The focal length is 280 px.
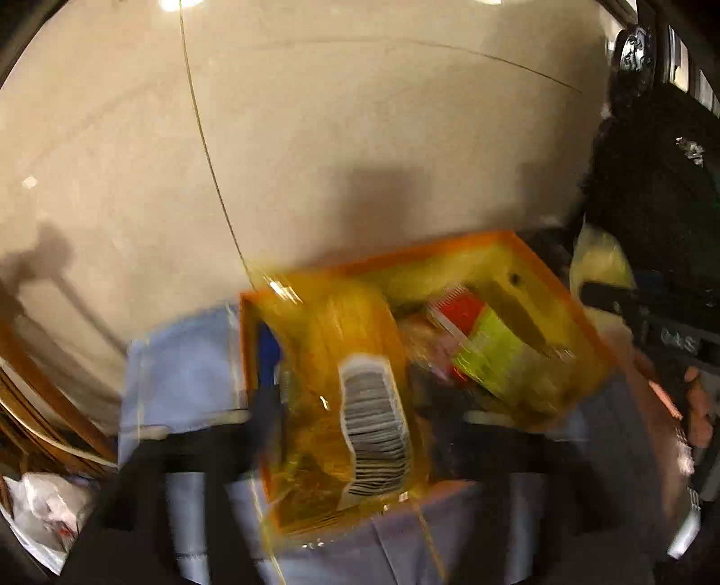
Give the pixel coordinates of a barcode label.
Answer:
(356, 392)

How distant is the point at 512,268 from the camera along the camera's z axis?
29.9cm
